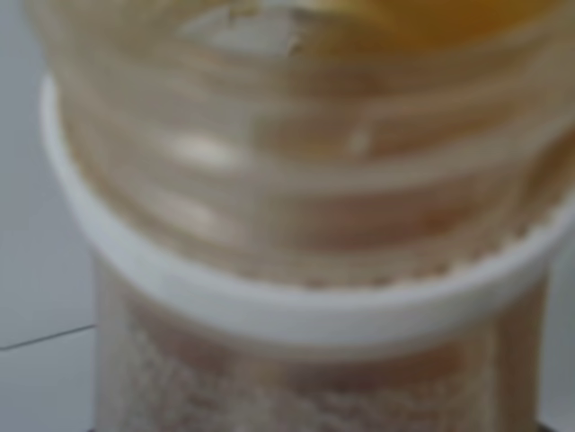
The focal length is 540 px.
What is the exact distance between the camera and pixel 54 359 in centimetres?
37.1

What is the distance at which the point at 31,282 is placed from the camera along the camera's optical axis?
0.35 metres

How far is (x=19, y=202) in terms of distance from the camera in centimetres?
32.5

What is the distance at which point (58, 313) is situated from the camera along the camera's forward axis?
0.36 meters

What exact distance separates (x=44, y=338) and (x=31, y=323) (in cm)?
1.4

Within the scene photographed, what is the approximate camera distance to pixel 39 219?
333mm

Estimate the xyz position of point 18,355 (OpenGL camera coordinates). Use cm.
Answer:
(-17.9, -9.5, -36.7)

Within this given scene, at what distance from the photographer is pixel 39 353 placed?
14.52 inches

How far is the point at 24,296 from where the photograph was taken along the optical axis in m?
0.35

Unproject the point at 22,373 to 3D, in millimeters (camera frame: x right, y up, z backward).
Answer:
(-178, -108, -372)

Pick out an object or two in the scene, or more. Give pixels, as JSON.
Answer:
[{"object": "bottle", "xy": [296, 226]}]

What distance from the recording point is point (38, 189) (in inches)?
12.79
